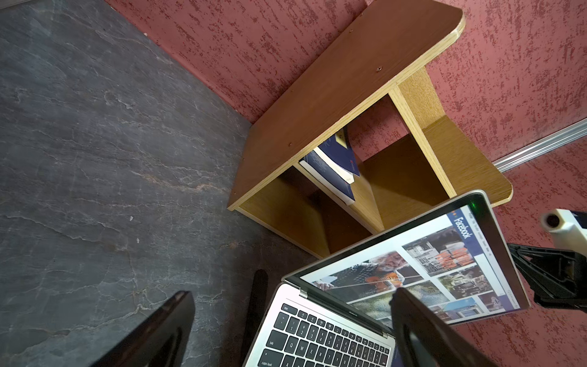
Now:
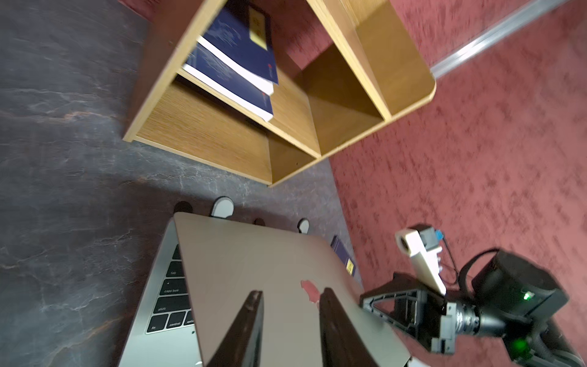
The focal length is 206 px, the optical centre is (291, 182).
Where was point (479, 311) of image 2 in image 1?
out of view
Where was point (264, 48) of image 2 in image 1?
[345, 147]
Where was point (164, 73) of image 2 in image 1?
[283, 165]
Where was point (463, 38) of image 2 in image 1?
[517, 144]
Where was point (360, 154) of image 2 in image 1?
hidden
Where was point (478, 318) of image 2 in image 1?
out of view
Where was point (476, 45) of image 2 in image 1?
[533, 150]
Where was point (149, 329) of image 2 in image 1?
out of view
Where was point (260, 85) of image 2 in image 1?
[344, 176]
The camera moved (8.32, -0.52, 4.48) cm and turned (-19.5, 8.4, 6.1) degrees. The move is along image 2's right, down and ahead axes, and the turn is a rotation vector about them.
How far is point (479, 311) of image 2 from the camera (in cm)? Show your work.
Match in image 1: out of view, so can't triangulate
Estimated depth ≈ 28.0 cm
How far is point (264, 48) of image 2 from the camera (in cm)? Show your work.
Match in image 1: (345, 147)
Lens distortion: small, but non-square pixels can throw off triangulation
Estimated depth ≈ 34.8 cm
